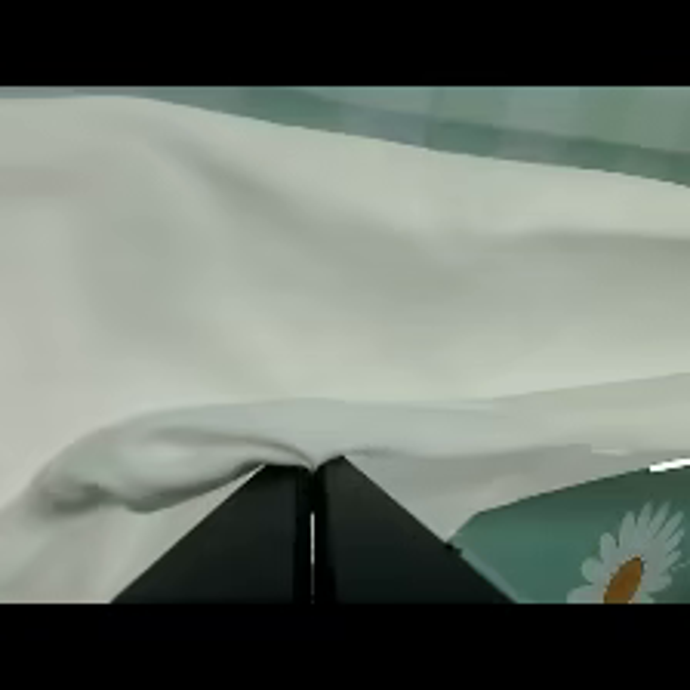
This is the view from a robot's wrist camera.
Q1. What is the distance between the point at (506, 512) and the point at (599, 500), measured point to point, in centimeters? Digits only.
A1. 8.0

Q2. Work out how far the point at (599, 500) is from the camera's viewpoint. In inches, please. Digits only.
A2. 17.5

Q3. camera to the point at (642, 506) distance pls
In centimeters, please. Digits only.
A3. 47.4

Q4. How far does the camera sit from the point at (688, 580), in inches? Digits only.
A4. 21.6

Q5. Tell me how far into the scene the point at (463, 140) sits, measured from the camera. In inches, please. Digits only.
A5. 11.5

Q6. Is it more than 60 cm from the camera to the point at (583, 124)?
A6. no

